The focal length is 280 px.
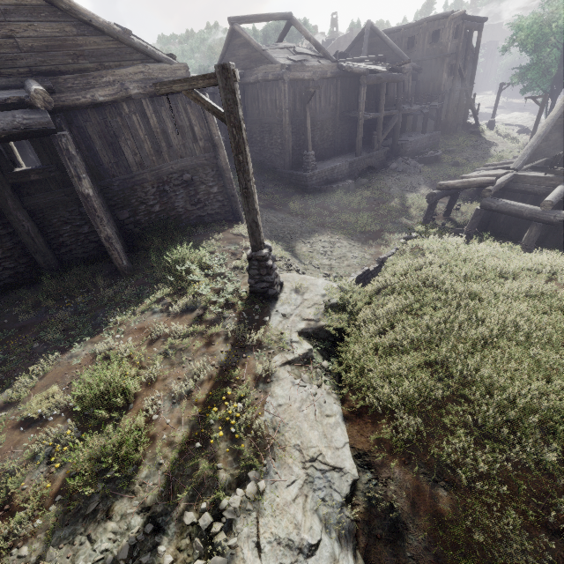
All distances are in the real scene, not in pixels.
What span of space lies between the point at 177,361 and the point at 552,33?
148ft

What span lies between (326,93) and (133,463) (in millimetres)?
22970

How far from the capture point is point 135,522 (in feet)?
11.5

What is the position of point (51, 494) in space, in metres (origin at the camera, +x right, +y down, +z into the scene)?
(-3.17, 2.93, 3.88)

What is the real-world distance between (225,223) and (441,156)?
74.3 feet

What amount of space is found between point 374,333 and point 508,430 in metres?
2.58

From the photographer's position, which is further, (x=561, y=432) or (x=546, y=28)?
(x=546, y=28)

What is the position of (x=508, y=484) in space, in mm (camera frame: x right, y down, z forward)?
(2738, 2450, 3416)

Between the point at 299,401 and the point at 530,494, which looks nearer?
the point at 530,494

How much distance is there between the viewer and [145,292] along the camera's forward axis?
7949mm

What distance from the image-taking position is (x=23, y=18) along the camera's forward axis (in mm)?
7266

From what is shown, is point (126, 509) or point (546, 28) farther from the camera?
point (546, 28)

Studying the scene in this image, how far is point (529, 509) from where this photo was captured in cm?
322

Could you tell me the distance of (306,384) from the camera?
5.22 metres

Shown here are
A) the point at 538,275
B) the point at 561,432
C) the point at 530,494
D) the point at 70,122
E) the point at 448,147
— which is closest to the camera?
the point at 530,494

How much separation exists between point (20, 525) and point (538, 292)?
28.8 ft

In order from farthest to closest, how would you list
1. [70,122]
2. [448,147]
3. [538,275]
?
[448,147] > [70,122] > [538,275]

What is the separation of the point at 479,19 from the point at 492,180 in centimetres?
2656

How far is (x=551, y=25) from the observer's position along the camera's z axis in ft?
91.1

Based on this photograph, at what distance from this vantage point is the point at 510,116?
42.2 metres

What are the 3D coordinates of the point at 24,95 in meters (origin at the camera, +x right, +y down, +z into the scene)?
(-5.94, -4.29, 6.50)

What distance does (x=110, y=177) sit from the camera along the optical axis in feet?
31.5

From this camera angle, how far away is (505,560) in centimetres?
308
